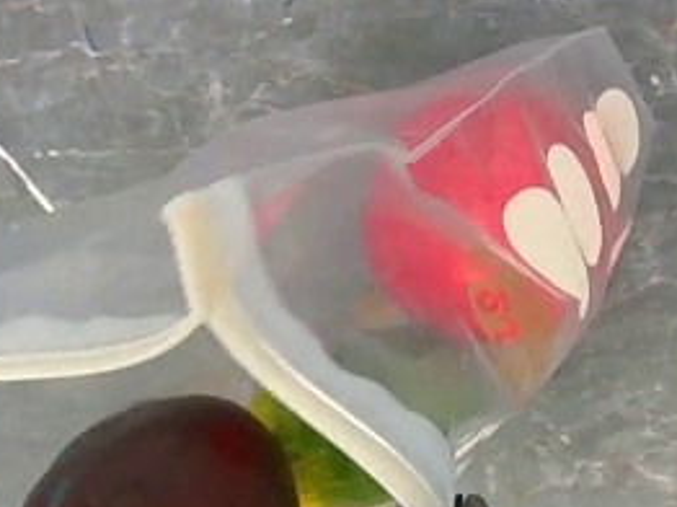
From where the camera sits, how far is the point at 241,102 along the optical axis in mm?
427

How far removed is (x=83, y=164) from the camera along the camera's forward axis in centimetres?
44.4

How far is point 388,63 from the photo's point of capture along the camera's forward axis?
0.41m

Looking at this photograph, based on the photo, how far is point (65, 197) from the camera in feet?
1.46

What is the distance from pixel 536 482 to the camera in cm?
38.8

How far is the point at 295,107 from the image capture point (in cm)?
42.1

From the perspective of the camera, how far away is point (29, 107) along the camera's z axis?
0.45 m

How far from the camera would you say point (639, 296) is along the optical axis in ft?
1.25
